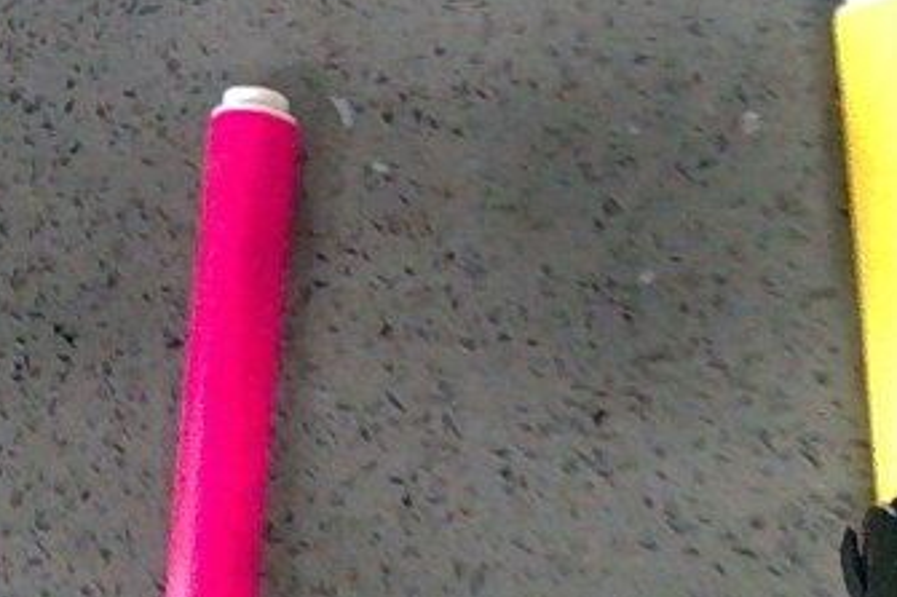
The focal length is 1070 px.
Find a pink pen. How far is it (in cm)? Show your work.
Pixel: (250, 137)
Edges: (176, 486), (267, 493)
Apparent size = √((267 - 176)² + (493 - 486)²) = 91 px
Actual size ≈ 1.5 cm
Depth = focal length · actual size / apparent size = 1070 · 1.5 / 91 = 17.6 cm
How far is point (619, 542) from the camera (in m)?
0.174
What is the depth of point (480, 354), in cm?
18.1
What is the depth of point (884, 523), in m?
0.096
